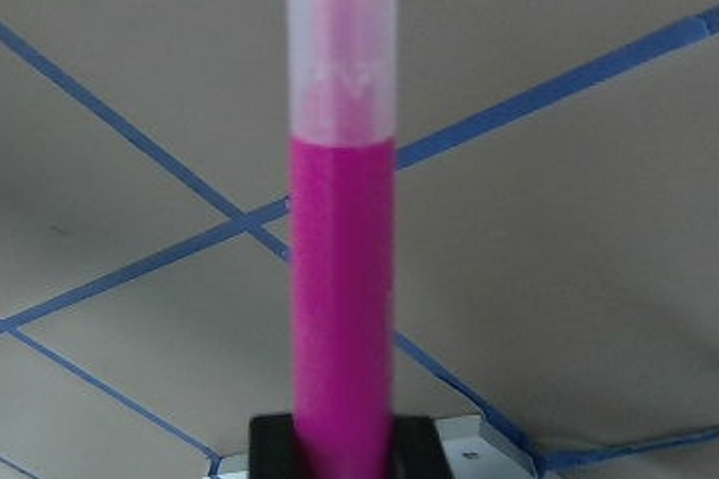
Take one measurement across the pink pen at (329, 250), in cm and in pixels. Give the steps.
Physical size: about 1.4 cm
Edge pixels: (292, 250), (390, 250)
Size in pixels = 390 - 292 = 98 px
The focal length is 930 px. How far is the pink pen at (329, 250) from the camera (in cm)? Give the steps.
Distance = focal length * physical size / size in pixels = 930 * 1.4 / 98 = 13.3 cm
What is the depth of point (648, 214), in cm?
36.0
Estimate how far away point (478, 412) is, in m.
0.520
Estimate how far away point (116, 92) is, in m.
0.388
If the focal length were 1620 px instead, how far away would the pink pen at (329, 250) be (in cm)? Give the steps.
Distance = focal length * physical size / size in pixels = 1620 * 1.4 / 98 = 23.1 cm
